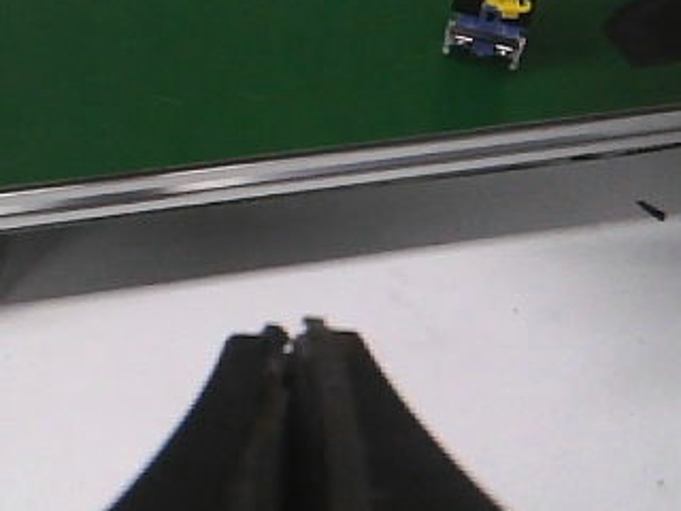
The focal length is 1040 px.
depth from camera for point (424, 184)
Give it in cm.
45.2
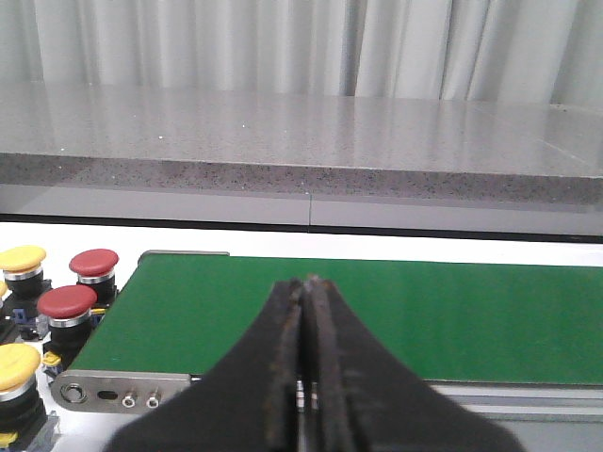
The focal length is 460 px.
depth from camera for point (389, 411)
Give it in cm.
6.4
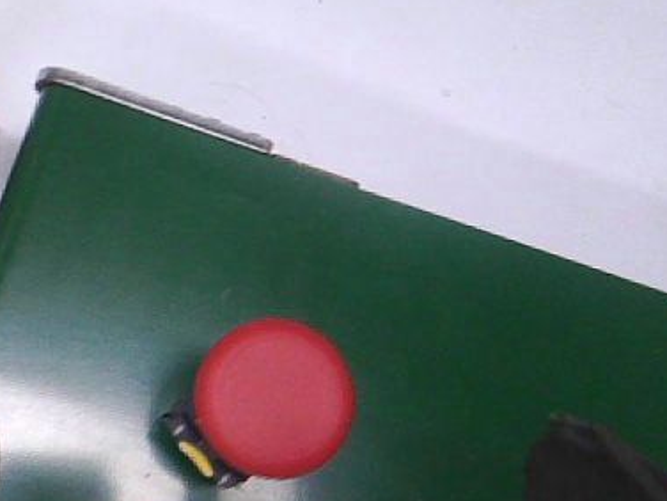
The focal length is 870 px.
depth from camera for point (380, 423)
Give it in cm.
28.4
